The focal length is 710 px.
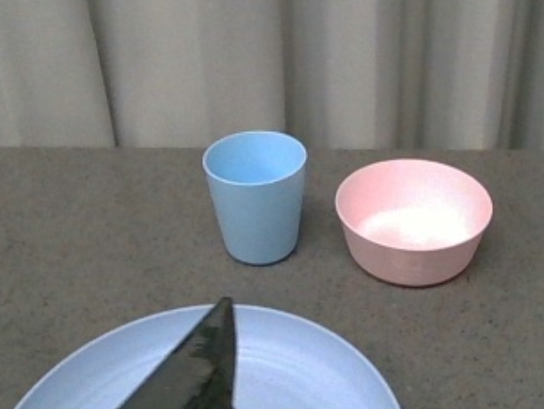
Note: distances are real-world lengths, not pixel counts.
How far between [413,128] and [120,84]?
0.985 feet

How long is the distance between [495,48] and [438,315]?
28.2 cm

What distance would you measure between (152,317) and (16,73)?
32.8 centimetres

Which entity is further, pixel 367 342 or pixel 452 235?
pixel 452 235

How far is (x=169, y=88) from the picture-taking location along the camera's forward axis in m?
0.685

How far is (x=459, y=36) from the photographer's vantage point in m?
0.656

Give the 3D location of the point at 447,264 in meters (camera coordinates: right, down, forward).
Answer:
(0.126, 0.043, 0.505)

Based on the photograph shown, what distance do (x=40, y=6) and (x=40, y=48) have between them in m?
0.043

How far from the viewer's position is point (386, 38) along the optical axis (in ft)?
2.140

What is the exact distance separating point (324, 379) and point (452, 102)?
0.361 meters

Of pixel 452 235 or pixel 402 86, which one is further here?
pixel 402 86

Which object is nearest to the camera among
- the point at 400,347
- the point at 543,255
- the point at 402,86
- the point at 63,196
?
the point at 400,347

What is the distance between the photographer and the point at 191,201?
0.635 meters

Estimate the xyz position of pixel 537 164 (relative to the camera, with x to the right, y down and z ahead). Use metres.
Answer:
(0.257, -0.038, 0.667)

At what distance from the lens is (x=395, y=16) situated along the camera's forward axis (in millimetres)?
647

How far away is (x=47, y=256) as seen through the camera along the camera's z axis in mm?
580

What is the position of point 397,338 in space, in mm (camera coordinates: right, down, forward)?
(86, 91, 483)

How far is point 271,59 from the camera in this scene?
0.666 metres

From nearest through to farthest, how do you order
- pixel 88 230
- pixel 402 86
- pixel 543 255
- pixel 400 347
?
pixel 400 347, pixel 543 255, pixel 88 230, pixel 402 86

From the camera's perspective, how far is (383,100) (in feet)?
2.259

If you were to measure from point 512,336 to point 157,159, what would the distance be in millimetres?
380

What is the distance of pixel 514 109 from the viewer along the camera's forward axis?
71.1 centimetres

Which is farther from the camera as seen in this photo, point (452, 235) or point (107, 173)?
point (107, 173)
